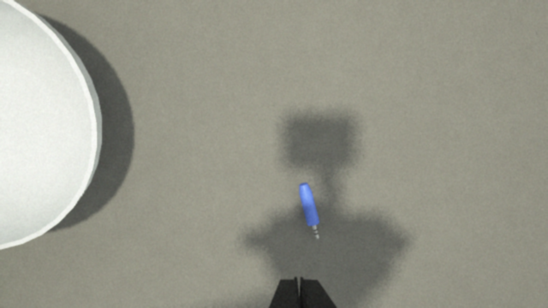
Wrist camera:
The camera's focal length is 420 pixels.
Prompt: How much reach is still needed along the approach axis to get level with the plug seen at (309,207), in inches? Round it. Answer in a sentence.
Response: The plug seen at (309,207) lies ahead of the gripper tips, along the gripper axis, by 8 inches.

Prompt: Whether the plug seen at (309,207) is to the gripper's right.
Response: Yes

